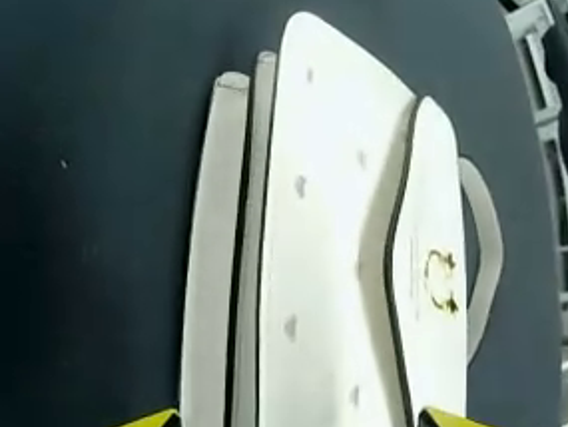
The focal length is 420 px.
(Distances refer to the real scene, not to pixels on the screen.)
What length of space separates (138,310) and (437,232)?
130 millimetres

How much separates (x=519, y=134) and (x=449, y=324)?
1.153 ft

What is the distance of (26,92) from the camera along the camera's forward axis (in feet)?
0.487

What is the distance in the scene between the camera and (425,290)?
161mm

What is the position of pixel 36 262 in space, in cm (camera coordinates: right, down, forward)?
(-9.2, 1.6, 13.7)

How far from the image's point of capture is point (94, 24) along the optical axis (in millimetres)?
173

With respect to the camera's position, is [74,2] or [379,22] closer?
[74,2]

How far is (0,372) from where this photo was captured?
11.8cm

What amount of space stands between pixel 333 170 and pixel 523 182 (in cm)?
34.3

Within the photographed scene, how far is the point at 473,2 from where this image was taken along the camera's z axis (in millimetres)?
464

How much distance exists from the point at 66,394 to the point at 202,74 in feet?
0.513

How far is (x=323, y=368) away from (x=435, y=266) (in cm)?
7.3

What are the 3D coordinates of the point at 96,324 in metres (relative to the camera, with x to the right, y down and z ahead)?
(-0.071, 0.040, 0.144)

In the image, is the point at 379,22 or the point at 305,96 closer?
the point at 305,96

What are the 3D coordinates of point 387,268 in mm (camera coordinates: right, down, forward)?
(38, 20, 150)

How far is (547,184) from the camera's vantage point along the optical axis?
448 millimetres

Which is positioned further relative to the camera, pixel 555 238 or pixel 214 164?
pixel 555 238

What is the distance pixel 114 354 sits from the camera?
145 millimetres

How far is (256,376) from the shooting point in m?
0.114

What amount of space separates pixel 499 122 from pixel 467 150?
0.103 m

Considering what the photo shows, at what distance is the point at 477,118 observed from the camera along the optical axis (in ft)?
1.193

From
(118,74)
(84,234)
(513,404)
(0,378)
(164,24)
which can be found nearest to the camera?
(0,378)

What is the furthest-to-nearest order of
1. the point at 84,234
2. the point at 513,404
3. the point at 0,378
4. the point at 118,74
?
the point at 513,404, the point at 118,74, the point at 84,234, the point at 0,378
